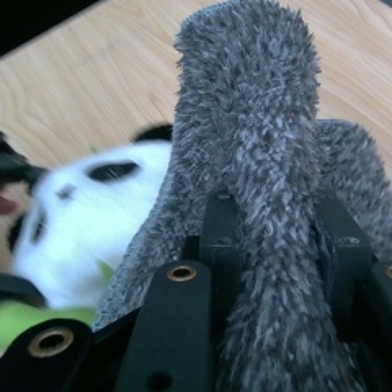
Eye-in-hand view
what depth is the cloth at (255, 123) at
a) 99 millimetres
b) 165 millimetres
a) 99 millimetres
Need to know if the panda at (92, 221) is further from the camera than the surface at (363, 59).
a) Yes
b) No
b) No
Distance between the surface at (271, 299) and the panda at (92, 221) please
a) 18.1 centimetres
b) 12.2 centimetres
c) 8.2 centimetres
b) 12.2 centimetres
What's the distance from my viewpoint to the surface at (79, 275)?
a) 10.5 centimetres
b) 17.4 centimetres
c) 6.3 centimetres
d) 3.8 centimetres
b) 17.4 centimetres
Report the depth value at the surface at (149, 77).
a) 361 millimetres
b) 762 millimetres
a) 361 millimetres
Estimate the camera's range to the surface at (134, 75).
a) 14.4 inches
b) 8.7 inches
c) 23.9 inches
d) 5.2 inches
a) 14.4 inches
